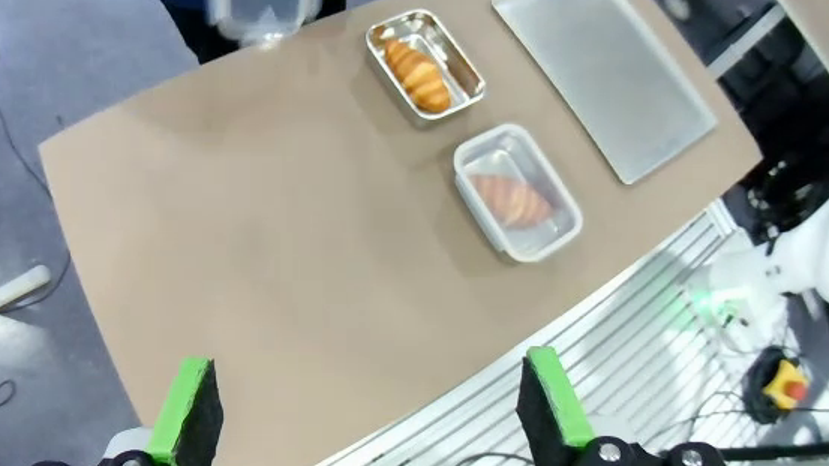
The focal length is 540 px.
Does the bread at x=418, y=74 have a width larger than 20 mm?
yep

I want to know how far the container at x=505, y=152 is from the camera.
In camera coordinates, the container at x=505, y=152 has a depth of 810 mm.

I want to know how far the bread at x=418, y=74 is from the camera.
The bread at x=418, y=74 is at a depth of 794 mm.

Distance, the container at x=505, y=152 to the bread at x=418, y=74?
From the container at x=505, y=152 to the bread at x=418, y=74 it is 177 mm.

